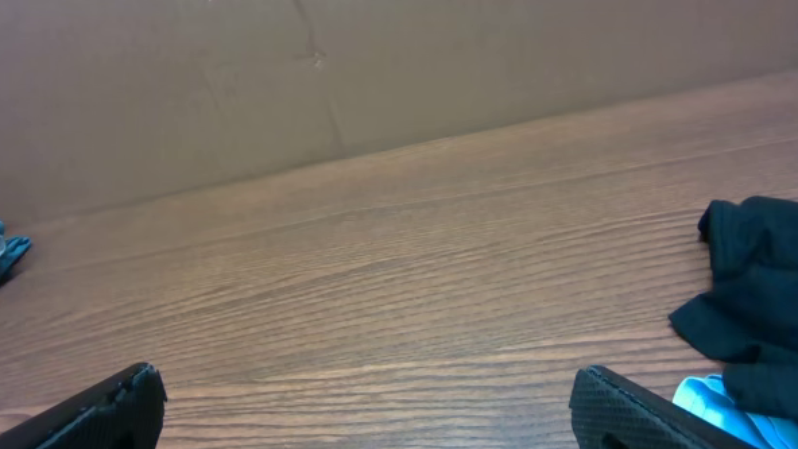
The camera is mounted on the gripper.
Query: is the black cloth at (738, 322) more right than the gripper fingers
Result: Yes
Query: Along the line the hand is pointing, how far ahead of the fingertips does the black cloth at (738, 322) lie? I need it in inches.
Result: 5.5 in in the pointing direction.
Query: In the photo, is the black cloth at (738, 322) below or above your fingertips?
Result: The black cloth at (738, 322) appears above the fingertips in the photo.
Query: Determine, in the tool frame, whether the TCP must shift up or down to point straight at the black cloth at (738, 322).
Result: Go down.
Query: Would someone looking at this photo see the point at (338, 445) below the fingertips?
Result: Yes.
